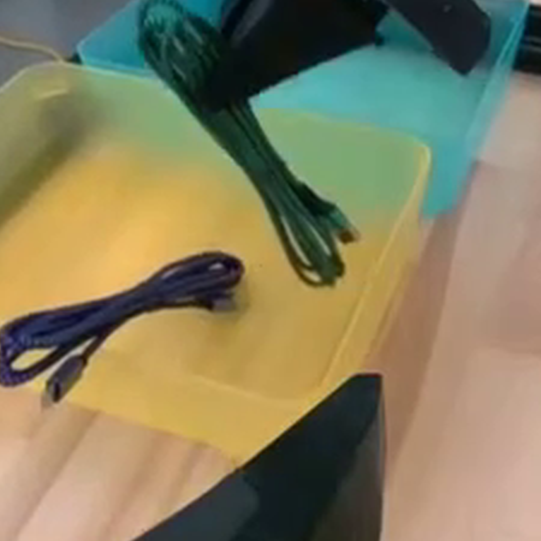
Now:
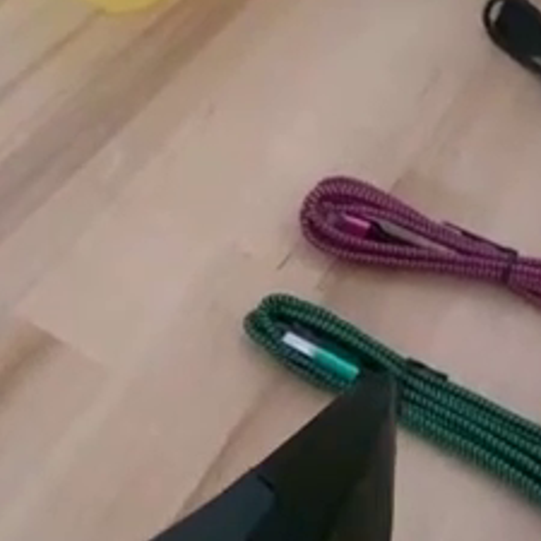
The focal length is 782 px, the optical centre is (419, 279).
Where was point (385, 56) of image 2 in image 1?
out of view
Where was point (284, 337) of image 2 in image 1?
out of view
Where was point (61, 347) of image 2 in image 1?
out of view
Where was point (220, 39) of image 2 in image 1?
[399, 470]
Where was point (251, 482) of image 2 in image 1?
on the gripper
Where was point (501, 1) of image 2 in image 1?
out of view
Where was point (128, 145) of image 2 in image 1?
out of view
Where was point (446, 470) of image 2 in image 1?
out of view
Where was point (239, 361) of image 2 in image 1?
out of view
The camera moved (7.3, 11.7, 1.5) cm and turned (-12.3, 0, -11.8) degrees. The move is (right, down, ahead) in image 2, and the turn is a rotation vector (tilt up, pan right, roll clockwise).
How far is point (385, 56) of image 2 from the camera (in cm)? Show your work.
In image 1: out of view, so can't triangulate
Depth ≈ 37.1 cm
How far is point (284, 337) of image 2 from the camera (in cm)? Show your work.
In image 1: out of view, so can't triangulate
Depth ≈ 27.2 cm
